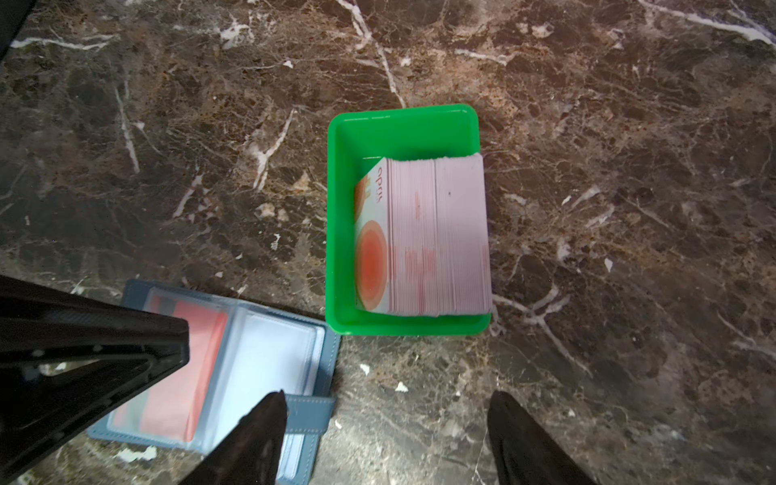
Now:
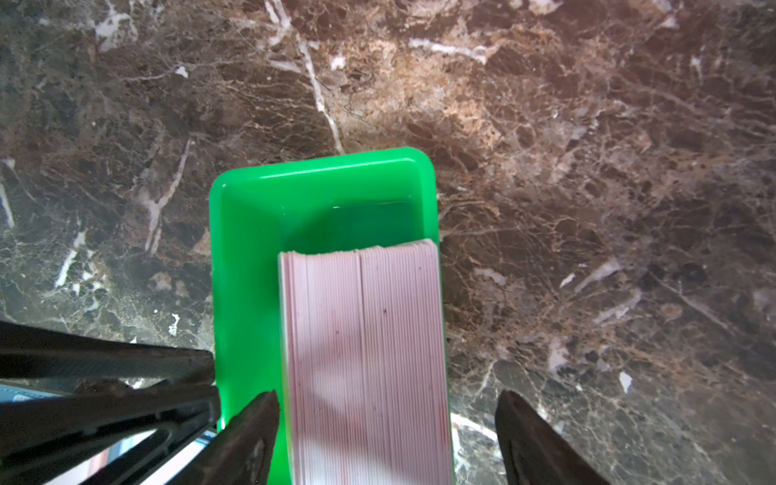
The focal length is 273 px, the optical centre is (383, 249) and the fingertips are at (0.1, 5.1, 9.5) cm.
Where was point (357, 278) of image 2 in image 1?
[432, 174]
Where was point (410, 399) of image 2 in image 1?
[464, 246]
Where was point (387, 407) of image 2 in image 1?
[449, 251]
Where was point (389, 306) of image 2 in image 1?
[452, 191]
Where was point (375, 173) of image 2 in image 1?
[439, 122]
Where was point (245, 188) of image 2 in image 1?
[351, 127]
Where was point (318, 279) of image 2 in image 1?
[407, 175]
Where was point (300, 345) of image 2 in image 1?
[395, 214]
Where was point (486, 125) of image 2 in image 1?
[507, 103]
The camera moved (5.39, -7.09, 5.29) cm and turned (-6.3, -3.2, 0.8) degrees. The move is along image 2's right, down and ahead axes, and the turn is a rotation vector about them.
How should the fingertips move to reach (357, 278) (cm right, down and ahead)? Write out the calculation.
Same point in image 1: (432, 174)
Lens distortion: small
With the camera's turn undone = (432, 174) rotated by (6.3, 3.2, -0.8) degrees = (449, 139)
Shift in y = 139 - 278 = -139 px
Pixels from centre = 139 - 249 = -110 px
Depth = (focal length * move down - pixels from centre * move ahead) / shift = (273 * (-7.09) - (-110) * 5.29) / (-139) = (-1935.57 - (-581.9)) / (-139) = -1353.67 / (-139) = 9.7 cm
Right of the camera = (x - centre x) * depth / focal length = (357 - 383) * 9.7 / 273 = -0.9 cm
Down from the camera = (y - centre y) * depth / focal length = (278 - 249) * 9.7 / 273 = 1.0 cm
From the fingertips = (right, down, depth) - fingertips = (-0.9, 1.0, 9.7) - (0.1, 5.1, 9.5) = (-1.0, -4.1, 0.2) cm
Between the fingers? no
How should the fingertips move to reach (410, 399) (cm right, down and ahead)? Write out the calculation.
Same point in image 1: (464, 246)
Lens distortion: small
With the camera's turn undone = (464, 246) rotated by (6.3, 3.2, -0.8) degrees = (481, 214)
Shift in y = 214 - 399 = -185 px
Pixels from centre = 214 - 249 = -35 px
Depth = (focal length * move down - pixels from centre * move ahead) / shift = (273 * (-7.09) - (-35) * 5.29) / (-185) = (-1935.57 - (-185.15)) / (-185) = -1750.42 / (-185) = 9.5 cm
Right of the camera: about 0.9 cm
Down from the camera: about 4.9 cm
From the fingertips = (right, down, depth) - fingertips = (0.9, 4.9, 9.5) - (0.1, 5.1, 9.5) = (0.8, -0.2, 0.0) cm
Between the fingers? yes
